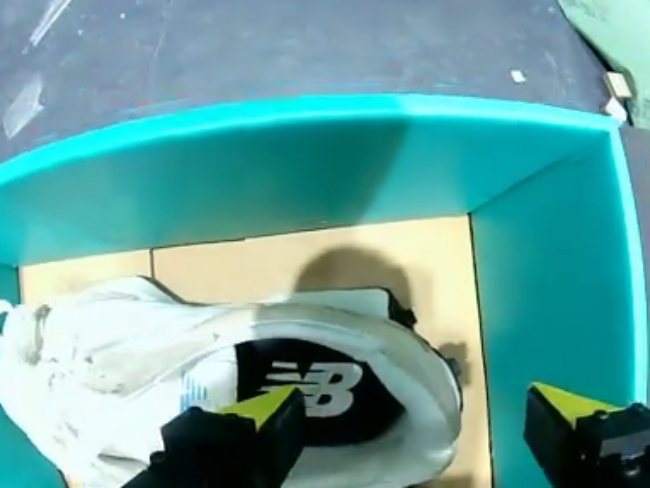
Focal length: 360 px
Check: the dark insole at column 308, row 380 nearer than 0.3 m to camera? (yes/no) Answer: Yes
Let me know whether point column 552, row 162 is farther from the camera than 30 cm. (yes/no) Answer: No
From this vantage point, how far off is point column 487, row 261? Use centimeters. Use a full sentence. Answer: The depth of point column 487, row 261 is 19.9 cm.
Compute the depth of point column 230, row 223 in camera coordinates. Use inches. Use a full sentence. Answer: From the lens, point column 230, row 223 is about 7.3 in away.
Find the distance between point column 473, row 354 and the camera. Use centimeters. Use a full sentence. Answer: Point column 473, row 354 sits 21.2 cm from the camera.
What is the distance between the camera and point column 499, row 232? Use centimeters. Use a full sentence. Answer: In camera coordinates, point column 499, row 232 has a depth of 18.1 cm.
